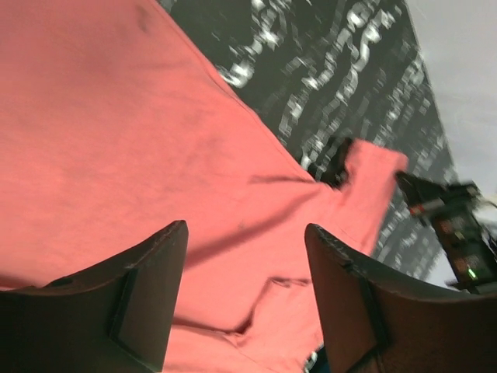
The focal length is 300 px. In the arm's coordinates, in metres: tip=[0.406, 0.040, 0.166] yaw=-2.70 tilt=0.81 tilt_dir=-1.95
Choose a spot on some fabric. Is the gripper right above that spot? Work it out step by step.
Fabric: at (126, 137)
Spot straight below the gripper: (139, 163)
Gap right in the image ≈ -0.008 m
Gap up in the image ≈ 0.023 m
Image right, in the arm's axes = (cos(yaw), sin(yaw)) = (cos(-2.70), sin(-2.70)) = (-0.904, -0.427)
Image up, in the arm's axes = (-sin(yaw), cos(yaw)) = (0.427, -0.904)
Move = gap right · image right + gap up · image up = -0.008 · (-0.904, -0.427) + 0.023 · (0.427, -0.904) = (0.017, -0.017) m
Goal = tip + move = (0.406, 0.040) + (0.017, -0.017) = (0.423, 0.023) m
Length of the move = √(0.017² + (-0.017)²) = 0.024 m
Lined up (within 0.02 m)? 0.024 ≥ 0.02, so no
